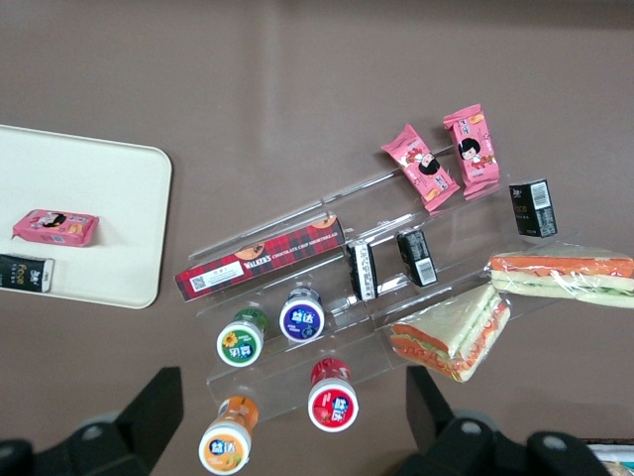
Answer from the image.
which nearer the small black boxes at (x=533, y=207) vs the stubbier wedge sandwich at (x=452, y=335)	the stubbier wedge sandwich
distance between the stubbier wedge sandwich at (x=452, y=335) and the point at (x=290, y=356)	12 in
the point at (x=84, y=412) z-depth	26 in
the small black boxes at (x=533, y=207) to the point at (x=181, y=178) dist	21 in
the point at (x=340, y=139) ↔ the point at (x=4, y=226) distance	22 in
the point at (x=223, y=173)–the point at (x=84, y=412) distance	19 in
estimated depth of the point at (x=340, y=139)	24 in
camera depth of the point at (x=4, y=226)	25 in
